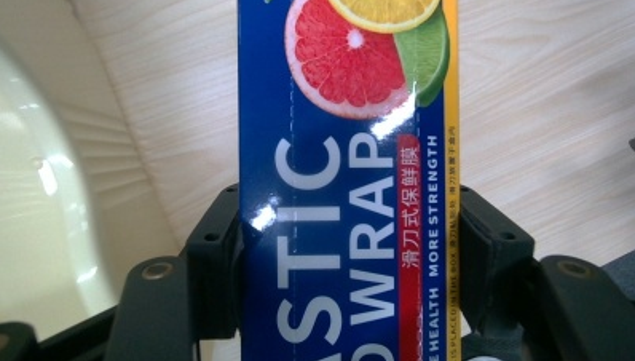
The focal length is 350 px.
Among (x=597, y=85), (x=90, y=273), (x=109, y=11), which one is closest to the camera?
(x=90, y=273)

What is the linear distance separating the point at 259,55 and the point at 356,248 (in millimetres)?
51

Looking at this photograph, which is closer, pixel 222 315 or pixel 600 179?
pixel 222 315

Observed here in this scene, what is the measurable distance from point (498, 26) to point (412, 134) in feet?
0.979

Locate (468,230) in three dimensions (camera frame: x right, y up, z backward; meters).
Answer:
(0.035, -0.012, -0.081)

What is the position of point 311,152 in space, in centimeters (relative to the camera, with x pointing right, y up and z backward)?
(-0.1, 0.7, -8.2)

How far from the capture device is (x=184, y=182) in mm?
274

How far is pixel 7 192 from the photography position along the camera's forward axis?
0.249 metres

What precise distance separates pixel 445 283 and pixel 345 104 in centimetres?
4.9

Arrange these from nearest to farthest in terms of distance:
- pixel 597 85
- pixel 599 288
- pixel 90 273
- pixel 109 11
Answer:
1. pixel 599 288
2. pixel 90 273
3. pixel 109 11
4. pixel 597 85

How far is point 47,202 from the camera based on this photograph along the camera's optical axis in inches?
10.05

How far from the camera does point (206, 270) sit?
72mm

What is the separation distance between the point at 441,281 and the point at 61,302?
0.982 ft

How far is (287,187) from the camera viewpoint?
0.269ft

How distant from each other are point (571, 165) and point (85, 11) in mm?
446

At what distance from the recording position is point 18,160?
0.816 ft

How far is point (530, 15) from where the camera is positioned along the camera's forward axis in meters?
0.319

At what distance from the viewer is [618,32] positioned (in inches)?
13.40

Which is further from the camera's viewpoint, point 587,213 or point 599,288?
point 587,213

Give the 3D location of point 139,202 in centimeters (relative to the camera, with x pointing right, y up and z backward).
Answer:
(-11.4, -1.4, -21.8)

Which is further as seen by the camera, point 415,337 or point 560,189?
point 560,189

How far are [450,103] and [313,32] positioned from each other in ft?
0.121

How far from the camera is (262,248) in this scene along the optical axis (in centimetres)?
8.1
